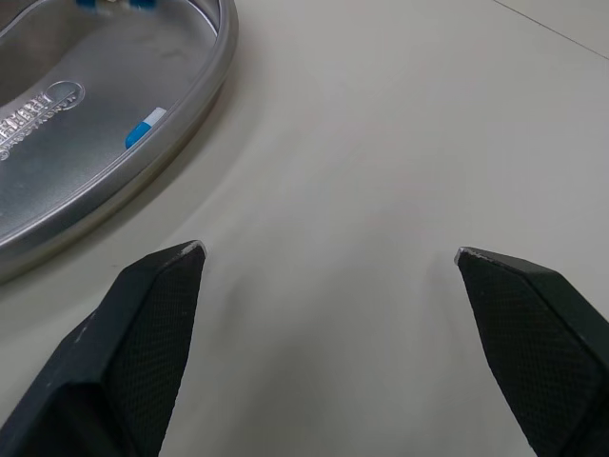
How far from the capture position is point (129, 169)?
11.4cm

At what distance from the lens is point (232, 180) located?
141 millimetres

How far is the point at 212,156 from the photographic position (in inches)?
5.71

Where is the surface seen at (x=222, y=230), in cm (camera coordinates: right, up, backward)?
(-2.9, 0.0, -12.9)

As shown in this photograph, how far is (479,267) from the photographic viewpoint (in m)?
0.092

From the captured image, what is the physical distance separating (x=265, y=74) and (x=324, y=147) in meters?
0.047

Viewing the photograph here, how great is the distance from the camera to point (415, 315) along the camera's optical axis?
0.382 ft

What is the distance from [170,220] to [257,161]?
39 millimetres

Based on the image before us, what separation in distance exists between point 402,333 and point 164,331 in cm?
7.2

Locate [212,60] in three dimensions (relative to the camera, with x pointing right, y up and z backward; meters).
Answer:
(-0.033, 0.060, -0.131)

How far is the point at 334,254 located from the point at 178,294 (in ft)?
0.194

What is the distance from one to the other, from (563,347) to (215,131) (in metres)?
0.133

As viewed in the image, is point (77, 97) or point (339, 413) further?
point (77, 97)

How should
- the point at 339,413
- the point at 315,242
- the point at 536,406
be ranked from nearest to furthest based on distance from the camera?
the point at 536,406
the point at 339,413
the point at 315,242

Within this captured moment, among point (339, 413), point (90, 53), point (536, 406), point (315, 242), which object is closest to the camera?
point (536, 406)

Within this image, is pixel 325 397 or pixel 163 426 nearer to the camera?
pixel 163 426

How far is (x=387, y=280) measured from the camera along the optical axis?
12.3 centimetres

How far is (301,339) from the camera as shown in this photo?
0.113 metres

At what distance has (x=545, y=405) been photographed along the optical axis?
0.066 metres

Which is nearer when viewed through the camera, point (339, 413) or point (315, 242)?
point (339, 413)

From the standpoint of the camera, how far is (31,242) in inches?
4.10

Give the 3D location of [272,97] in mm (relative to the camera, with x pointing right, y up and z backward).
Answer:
(-14, 57, -159)

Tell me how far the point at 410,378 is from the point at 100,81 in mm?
167
